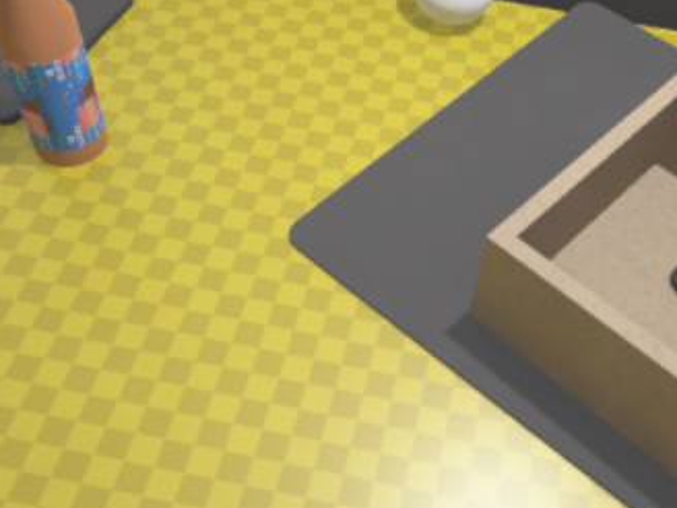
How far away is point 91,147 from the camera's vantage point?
1.963 feet

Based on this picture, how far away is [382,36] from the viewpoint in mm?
690

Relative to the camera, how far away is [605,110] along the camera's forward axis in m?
0.639

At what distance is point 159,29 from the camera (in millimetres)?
690

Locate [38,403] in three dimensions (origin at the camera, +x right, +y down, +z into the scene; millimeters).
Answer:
(-163, 82, 495)

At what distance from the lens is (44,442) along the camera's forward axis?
0.481m

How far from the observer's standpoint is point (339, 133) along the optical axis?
0.625m

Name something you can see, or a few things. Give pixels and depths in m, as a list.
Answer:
- bottle (42, 56): 0.529 m

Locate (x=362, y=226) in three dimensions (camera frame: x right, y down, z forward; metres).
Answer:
(0.016, -0.018, 0.570)

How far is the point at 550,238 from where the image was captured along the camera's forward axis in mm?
520

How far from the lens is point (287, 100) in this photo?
0.644 meters
